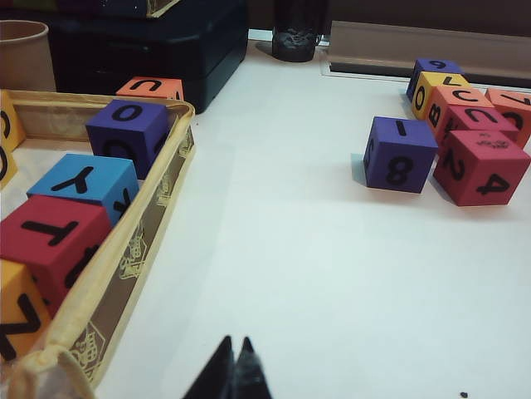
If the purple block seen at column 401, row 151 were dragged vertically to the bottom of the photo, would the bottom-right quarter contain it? Yes.
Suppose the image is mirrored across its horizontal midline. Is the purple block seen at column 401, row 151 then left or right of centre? Right.
